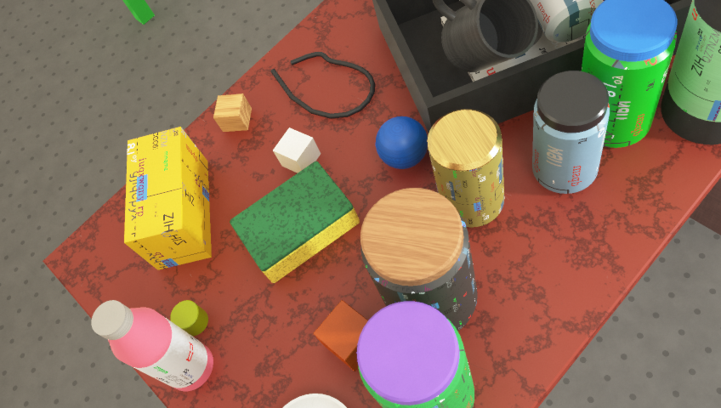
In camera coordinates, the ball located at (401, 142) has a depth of 681 millimetres.
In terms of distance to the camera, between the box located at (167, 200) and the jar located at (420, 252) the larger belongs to the box.
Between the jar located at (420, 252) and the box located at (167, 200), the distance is 304 millimetres.
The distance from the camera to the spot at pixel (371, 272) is 531 millimetres.
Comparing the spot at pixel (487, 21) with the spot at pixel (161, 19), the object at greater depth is the spot at pixel (161, 19).
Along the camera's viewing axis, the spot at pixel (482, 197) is 620 millimetres out.
